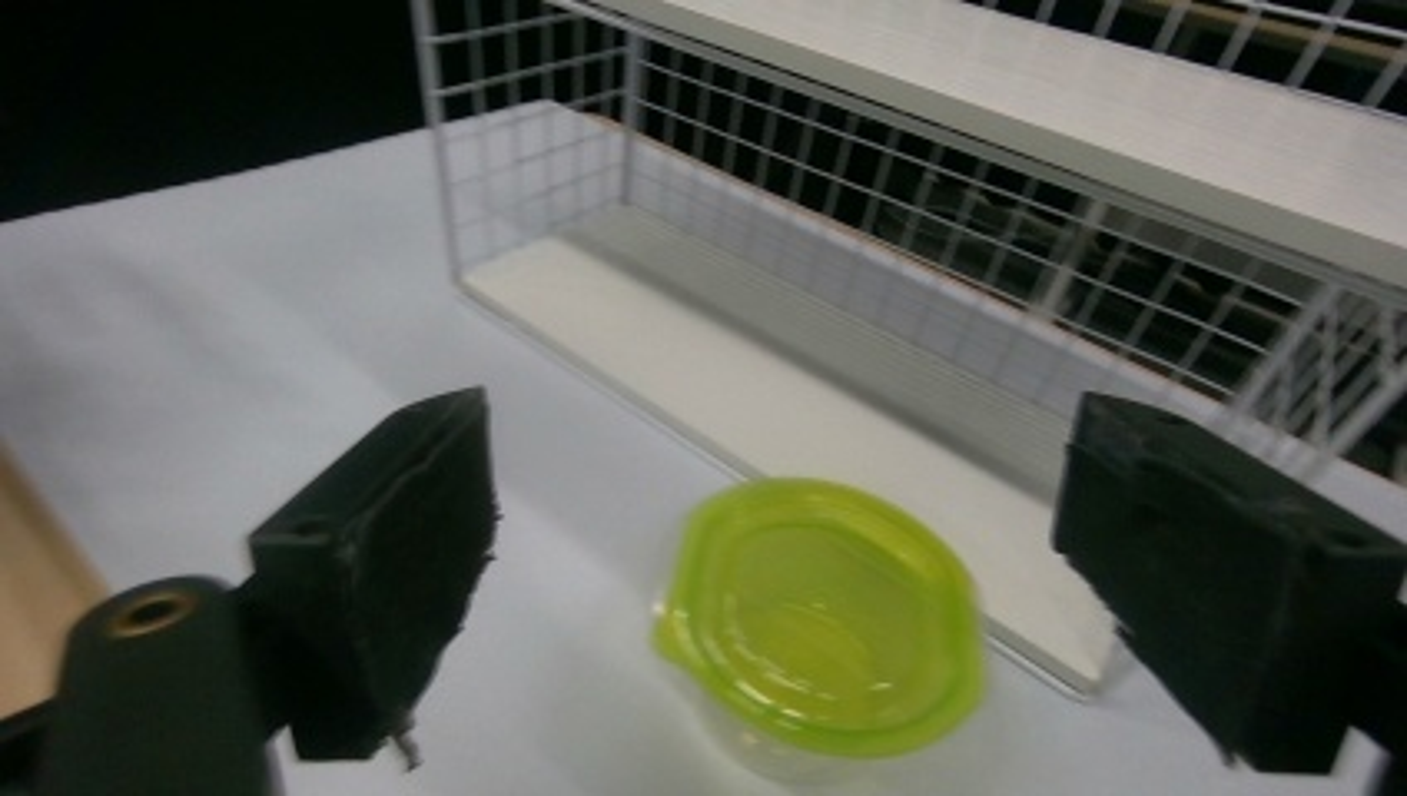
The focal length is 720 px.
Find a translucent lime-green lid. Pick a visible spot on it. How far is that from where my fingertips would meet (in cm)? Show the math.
Where the fingertips would meet: pixel (759, 439), depth ~ 11.2 cm
Translucent lime-green lid: pixel (814, 625), depth ~ 24.5 cm
Forward = object depth - fingertip depth = 24.5 - 11.2 = 13.3 cm
Right of the fingertips ~ 2.9 cm
Down from the fingertips ~ 7.1 cm
Straight-line distance = sqrt(forward**2 + right**2 + down**2) = sqrt(13.3**2 + 2.9**2 + 7.1**2) = 15.4 cm
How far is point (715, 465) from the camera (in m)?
0.36
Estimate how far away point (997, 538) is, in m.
0.33
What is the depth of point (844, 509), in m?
0.27
